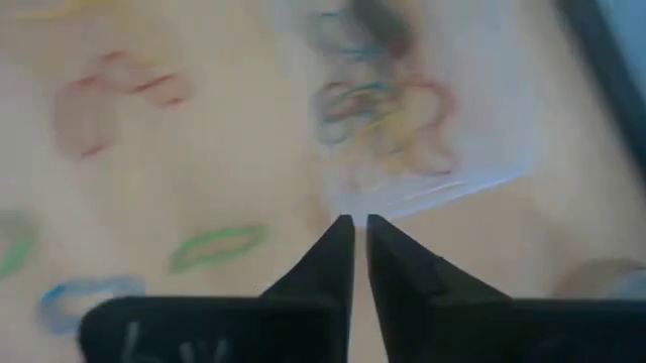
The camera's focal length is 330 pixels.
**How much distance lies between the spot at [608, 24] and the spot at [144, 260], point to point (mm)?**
449

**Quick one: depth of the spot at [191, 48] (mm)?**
268

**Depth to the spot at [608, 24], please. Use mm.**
289

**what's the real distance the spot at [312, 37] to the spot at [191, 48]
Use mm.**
100

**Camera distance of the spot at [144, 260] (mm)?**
266

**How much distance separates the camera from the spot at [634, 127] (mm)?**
295

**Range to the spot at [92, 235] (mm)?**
263

